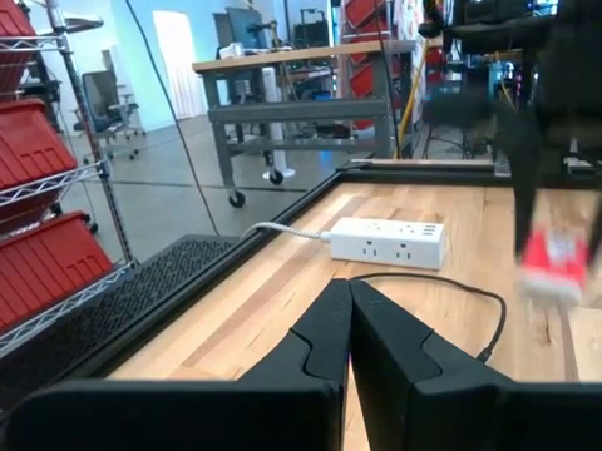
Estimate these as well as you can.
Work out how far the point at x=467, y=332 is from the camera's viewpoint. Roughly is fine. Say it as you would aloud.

Thirty-five centimetres

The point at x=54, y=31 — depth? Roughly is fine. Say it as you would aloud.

One hundred fourteen centimetres

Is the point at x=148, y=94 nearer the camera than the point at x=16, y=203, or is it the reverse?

The point at x=16, y=203

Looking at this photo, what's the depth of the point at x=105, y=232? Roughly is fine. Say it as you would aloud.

Two hundred fifty-six centimetres

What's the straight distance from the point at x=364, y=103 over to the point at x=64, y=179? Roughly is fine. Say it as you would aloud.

One hundred forty-eight centimetres

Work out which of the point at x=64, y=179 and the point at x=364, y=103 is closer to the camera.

The point at x=64, y=179

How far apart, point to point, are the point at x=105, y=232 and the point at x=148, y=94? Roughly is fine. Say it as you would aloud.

Two hundred seventy-seven centimetres

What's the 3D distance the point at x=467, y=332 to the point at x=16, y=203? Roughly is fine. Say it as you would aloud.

One hundred seventeen centimetres

